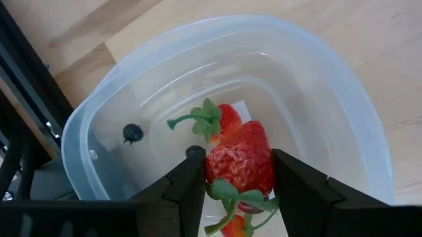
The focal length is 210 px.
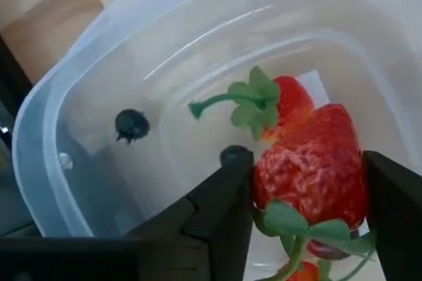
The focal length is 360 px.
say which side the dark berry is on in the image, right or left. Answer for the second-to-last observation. left
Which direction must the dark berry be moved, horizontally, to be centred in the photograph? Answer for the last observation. right
